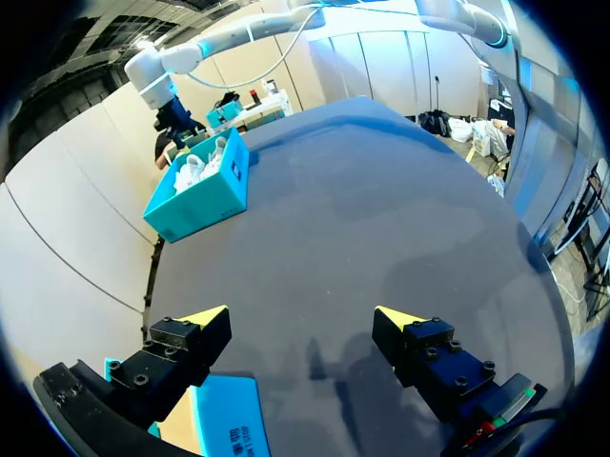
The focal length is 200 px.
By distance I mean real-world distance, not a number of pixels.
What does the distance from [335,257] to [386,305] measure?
0.128 m

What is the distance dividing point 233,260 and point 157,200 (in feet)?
1.242

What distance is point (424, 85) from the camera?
1.531 metres

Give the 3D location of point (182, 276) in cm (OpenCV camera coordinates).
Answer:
(-31.6, 11.3, 45.4)

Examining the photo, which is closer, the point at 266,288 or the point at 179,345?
the point at 179,345

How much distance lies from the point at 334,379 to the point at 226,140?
2.607 ft

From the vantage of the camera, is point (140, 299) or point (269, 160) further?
point (140, 299)

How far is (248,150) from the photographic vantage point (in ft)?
2.439

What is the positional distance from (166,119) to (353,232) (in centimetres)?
60.9

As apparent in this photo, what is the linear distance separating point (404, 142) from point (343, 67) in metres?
1.773

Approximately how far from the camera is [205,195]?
0.462 metres

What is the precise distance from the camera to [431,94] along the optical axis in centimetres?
160.2

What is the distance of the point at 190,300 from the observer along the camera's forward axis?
40.1 cm

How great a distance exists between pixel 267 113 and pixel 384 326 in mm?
2329

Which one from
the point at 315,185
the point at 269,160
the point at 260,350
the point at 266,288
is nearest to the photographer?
the point at 260,350

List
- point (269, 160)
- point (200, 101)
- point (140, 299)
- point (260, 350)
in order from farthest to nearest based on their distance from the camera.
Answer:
point (200, 101) → point (140, 299) → point (269, 160) → point (260, 350)

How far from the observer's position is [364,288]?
12.35 inches

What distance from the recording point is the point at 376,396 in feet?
0.665

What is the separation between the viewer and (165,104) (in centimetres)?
38.4

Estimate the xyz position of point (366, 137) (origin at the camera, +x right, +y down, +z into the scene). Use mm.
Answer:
(211, -319, 592)

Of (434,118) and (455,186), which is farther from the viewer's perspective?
(434,118)

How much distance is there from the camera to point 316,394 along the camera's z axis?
228 mm

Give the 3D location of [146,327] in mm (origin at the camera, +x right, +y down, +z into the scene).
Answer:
(-1400, 846, 1247)
